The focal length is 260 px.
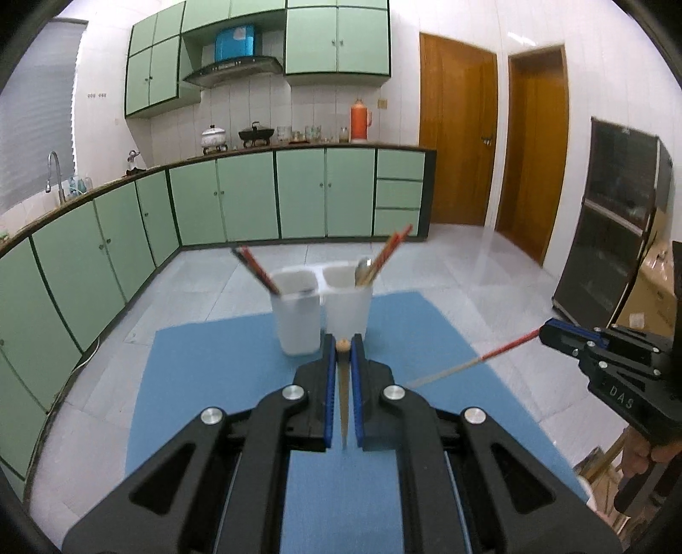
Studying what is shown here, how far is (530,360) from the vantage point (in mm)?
960

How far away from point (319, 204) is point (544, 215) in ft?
6.644

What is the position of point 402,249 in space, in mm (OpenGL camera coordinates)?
(459, 233, -1972)

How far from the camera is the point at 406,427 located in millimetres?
62

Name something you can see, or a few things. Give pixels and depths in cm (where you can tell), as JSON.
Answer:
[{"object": "white two-compartment utensil holder", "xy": [315, 313], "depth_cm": 36.5}, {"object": "grey tiled floor", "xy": [447, 264], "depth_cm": 177.3}, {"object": "red chopstick", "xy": [256, 268], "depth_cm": 28.5}, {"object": "dark cabinet", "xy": [613, 222]}, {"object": "red-ended chopstick", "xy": [469, 364]}, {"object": "tan chopstick", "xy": [343, 396]}]

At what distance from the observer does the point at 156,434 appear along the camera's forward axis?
0.244 meters

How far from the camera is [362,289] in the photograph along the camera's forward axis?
14.04 inches

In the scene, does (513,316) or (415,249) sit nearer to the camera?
(513,316)

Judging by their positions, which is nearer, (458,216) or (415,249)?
(415,249)

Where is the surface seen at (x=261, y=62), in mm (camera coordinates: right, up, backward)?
(-590, 1595, -1357)

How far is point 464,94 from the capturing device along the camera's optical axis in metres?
1.883

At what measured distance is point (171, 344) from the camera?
400 mm

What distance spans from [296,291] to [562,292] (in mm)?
1602

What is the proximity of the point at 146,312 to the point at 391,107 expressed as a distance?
2.500 meters

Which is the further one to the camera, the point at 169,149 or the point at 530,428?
the point at 169,149

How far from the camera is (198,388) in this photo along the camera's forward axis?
32.8 centimetres

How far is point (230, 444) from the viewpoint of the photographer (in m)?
0.062
